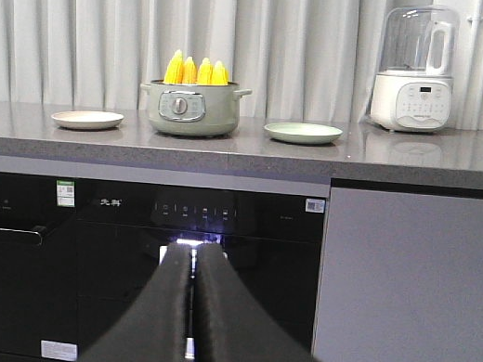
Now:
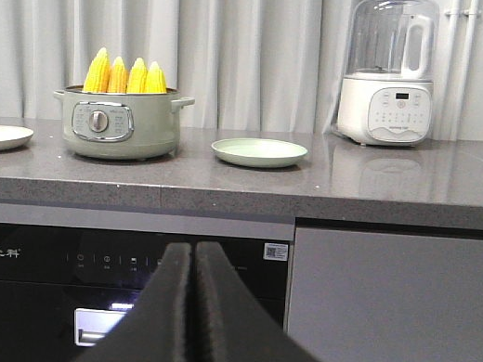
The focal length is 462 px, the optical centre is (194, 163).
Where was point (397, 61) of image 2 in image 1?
[423, 60]
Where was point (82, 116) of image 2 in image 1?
[166, 102]
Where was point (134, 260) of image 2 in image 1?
[205, 210]
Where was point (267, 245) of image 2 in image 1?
[308, 200]
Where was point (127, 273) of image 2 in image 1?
[200, 220]
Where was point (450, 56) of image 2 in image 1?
[472, 56]
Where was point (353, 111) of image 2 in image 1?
[383, 102]
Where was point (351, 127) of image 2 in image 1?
[382, 116]
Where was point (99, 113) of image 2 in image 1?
[180, 100]
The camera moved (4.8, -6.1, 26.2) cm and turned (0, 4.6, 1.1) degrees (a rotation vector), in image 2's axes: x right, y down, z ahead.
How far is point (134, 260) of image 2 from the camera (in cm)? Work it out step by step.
In image 1: (205, 210)
Lens distortion: small
Corrected for the turn = (205, 210) rotated by (0, -4.6, -1.1) degrees = (169, 210)
Parallax in y = 210 − 260 = -50 px
Pixels from centre = 210 − 163 = 47 px
Depth = (focal length × move down − pixels from centre × move ahead) ÷ parallax = (462 × (-6.1) − 47 × 26.2) ÷ (-50) = (-2818.2 − 1231.4) ÷ (-50) = -4049.6 ÷ (-50) = 81.0 cm
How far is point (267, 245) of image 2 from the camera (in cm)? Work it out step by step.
In image 1: (308, 200)
Lens distortion: small
Corrected for the turn = (308, 200) rotated by (0, -4.6, -1.1) degrees = (270, 198)
Parallax in y = 198 − 245 = -47 px
Pixels from centre = 198 − 163 = 35 px
Depth = (focal length × move down − pixels from centre × move ahead) ÷ parallax = (462 × (-6.1) − 35 × 26.2) ÷ (-47) = (-2818.2 − 917) ÷ (-47) = -3735.2 ÷ (-47) = 79.5 cm
